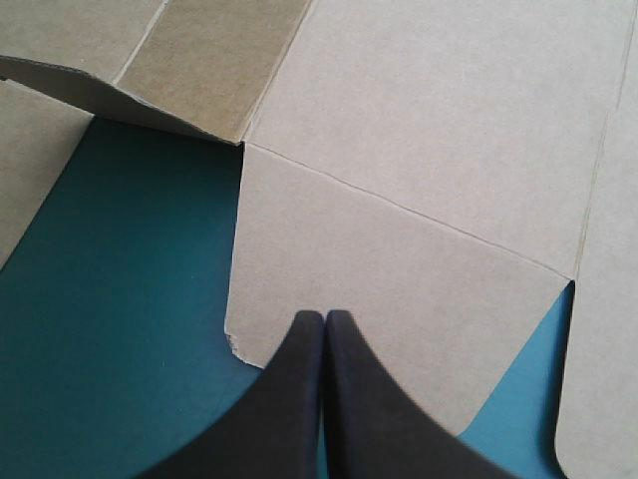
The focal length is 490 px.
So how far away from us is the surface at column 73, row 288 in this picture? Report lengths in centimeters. 25.3 centimetres.
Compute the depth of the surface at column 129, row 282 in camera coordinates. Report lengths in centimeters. 25.5 centimetres.
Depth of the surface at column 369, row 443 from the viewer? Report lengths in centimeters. 6.7 centimetres.
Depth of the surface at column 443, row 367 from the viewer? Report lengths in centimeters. 24.5 centimetres.
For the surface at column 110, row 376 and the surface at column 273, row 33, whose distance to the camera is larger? The surface at column 273, row 33.
